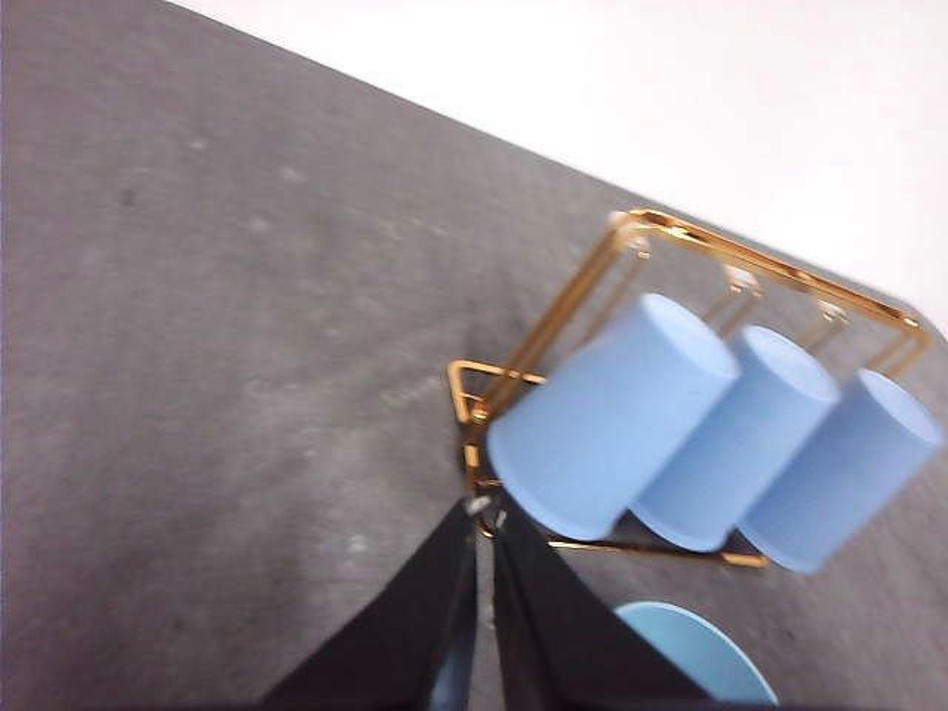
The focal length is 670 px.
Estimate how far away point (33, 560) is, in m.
0.26
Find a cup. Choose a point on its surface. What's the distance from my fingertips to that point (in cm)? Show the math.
Where the fingertips would meet: at (490, 517), depth ≈ 12.3 cm
Cup: at (611, 419), depth ≈ 30.8 cm
Forward = object depth − fingertip depth = 30.8 − 12.3 = 18.5 cm
Right of the fingertips ≈ 5.7 cm
Down from the fingertips ≈ 0.0 cm
Straight-line distance = √(forward² + right² + down²) = √(18.5² + 5.7² + 0.0²) = 19.4 cm
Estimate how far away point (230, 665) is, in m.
0.27
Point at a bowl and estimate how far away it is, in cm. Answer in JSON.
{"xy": [696, 658], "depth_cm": 32.6}
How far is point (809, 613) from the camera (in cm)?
45.3
